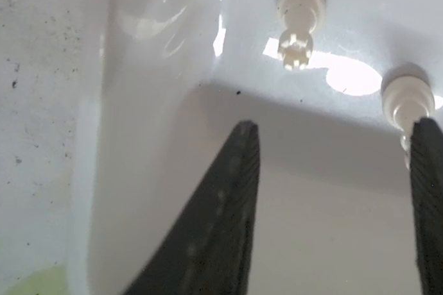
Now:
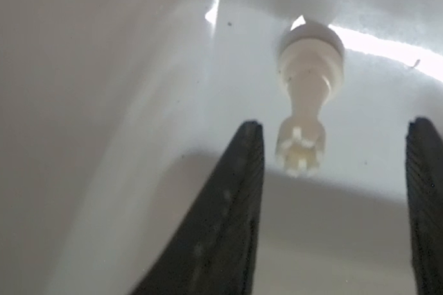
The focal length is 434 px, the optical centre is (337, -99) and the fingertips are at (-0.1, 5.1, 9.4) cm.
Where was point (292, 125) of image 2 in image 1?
[289, 35]
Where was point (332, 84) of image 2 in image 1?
[318, 14]
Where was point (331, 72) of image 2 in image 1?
[317, 6]
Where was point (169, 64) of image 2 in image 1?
[195, 2]
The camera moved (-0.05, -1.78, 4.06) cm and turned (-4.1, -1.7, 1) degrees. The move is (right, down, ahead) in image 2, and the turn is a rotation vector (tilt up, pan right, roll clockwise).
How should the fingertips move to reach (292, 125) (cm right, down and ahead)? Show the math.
Match in image 1: (289, 35)
Lens distortion: small
Corrected for the turn = (289, 35) rotated by (4.1, 1.7, -1) degrees = (305, 2)
Parallax in y = 2 - 125 = -123 px
Pixels from centre = 2 - (-99) = 101 px
Depth = (focal length · move down - pixels from centre · move ahead) / parallax = (434 · (-1.78) - 101 · 4.06) / (-123) = (-772.52 - 410.06) / (-123) = -1182.58 / (-123) = 9.6 cm
Right of the camera ≈ -1.0 cm
Down from the camera ≈ 4.6 cm
From the fingertips = (right, down, depth) - fingertips = (-1.0, 4.6, 9.6) - (-0.1, 5.1, 9.4) = (-0.9, -0.5, 0.2) cm
Would closing now pinch that exact spot? yes
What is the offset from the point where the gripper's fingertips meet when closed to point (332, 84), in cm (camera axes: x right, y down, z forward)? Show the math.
Match in image 1: (318, 14)
Lens distortion: small
Corrected for the turn = (318, 14) rotated by (4.1, 1.7, -1) degrees = (333, -18)
Parallax in y = -18 - 84 = -102 px
Pixels from centre = -18 - (-99) = 81 px
Depth = (focal length · move down - pixels from centre · move ahead) / parallax = (434 · (-1.78) - 81 · 4.06) / (-102) = (-772.52 - 328.86) / (-102) = -1101.38 / (-102) = 10.8 cm
Right of the camera ≈ -0.1 cm
Down from the camera ≈ 4.3 cm
From the fingertips = (right, down, depth) - fingertips = (-0.1, 4.3, 10.8) - (-0.1, 5.1, 9.4) = (0.0, -0.8, 1.4) cm
Would closing now pinch that exact spot? no
